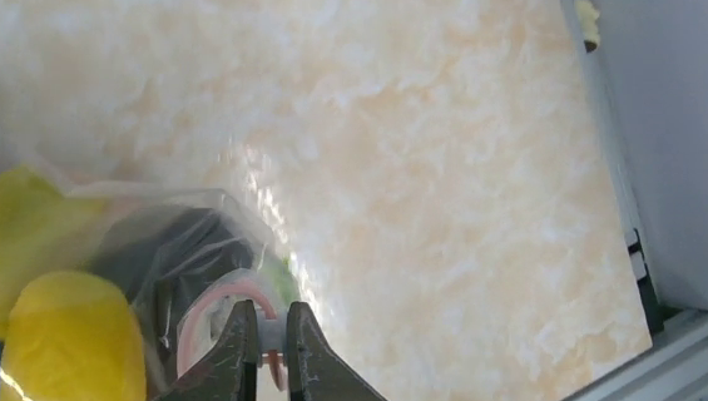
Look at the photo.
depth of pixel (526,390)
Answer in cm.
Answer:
about 40.1 cm
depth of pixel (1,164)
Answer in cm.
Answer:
about 27.0 cm
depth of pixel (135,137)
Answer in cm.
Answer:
about 29.6 cm
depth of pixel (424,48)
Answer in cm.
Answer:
about 36.2 cm
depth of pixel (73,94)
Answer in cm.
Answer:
about 28.3 cm
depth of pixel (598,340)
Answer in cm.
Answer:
about 42.3 cm
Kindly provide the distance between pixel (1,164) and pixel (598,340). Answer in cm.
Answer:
about 42.0 cm
